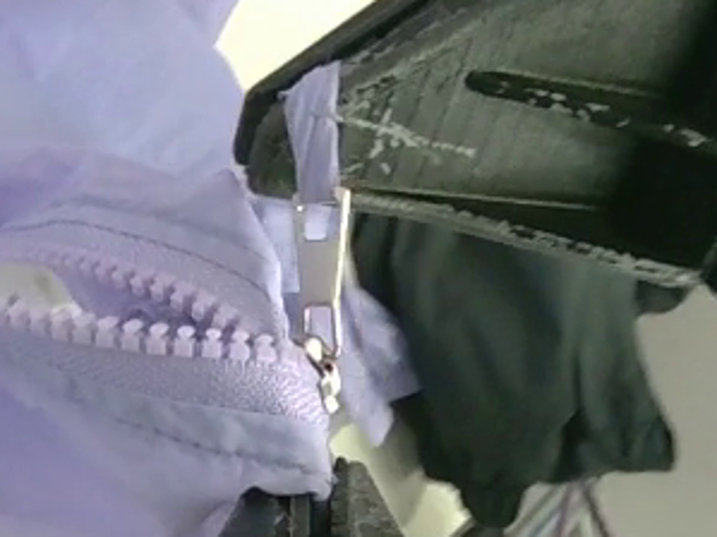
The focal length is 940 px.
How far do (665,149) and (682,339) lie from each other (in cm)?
64.7

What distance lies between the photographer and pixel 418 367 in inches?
20.84

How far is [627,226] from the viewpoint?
165 millimetres

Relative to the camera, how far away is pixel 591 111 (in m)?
0.149

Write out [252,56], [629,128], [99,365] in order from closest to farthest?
1. [99,365]
2. [629,128]
3. [252,56]

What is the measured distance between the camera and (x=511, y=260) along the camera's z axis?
527 mm

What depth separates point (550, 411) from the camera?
509mm

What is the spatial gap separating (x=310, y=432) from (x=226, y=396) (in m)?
0.012

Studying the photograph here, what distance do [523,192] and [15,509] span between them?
0.098 m

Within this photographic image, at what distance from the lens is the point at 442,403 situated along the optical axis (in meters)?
0.523

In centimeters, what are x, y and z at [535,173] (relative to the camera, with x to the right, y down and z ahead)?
(2.9, -1.5, 15.8)

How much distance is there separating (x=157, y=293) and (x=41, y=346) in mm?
19

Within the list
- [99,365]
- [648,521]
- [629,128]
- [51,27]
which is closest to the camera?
[99,365]

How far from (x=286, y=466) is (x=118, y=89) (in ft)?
0.582

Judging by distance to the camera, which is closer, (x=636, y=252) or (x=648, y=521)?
(x=636, y=252)

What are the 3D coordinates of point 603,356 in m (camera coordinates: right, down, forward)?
(0.139, 0.050, 0.538)

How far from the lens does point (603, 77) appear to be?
152 millimetres

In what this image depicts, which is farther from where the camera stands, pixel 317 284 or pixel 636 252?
pixel 636 252

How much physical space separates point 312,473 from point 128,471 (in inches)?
1.16

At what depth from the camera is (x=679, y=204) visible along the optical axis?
6.41 inches

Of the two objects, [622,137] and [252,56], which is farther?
[252,56]

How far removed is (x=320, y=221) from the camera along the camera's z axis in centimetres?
13.9

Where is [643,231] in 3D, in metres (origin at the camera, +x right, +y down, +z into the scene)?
(0.049, -0.006, 0.165)
